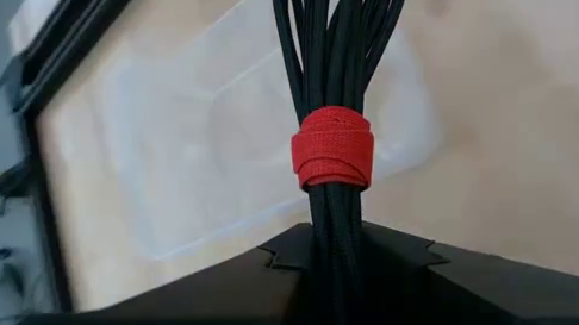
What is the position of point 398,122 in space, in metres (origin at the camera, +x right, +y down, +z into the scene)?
(0.066, -0.025, 0.235)

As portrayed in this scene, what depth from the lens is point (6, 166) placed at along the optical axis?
236.4 cm

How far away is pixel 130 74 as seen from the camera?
391 millimetres

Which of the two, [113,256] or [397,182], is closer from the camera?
[397,182]

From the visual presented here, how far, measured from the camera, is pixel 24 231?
2.21 metres

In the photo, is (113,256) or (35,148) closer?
(113,256)

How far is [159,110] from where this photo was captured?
1.188 feet

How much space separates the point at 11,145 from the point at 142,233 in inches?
99.47

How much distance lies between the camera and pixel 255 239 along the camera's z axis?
29.0 cm

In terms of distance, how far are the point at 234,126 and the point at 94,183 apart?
0.20 m

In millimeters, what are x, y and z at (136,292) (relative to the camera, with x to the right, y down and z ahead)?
(-146, 124, 367)

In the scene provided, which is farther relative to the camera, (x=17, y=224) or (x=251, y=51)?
(x=17, y=224)

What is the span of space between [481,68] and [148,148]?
0.950 feet

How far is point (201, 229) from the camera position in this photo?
0.32 m

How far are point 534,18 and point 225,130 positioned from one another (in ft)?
0.71

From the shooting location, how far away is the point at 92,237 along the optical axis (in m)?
0.41

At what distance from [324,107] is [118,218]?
0.35 m

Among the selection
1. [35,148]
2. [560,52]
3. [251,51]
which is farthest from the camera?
[35,148]

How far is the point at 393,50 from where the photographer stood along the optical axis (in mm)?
239

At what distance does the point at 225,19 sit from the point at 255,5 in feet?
0.10

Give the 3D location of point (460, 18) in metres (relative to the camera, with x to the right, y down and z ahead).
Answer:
(0.097, -0.082, 0.218)

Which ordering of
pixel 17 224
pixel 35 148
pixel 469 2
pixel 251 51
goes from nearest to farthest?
pixel 469 2
pixel 251 51
pixel 35 148
pixel 17 224

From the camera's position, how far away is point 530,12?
0.653 feet
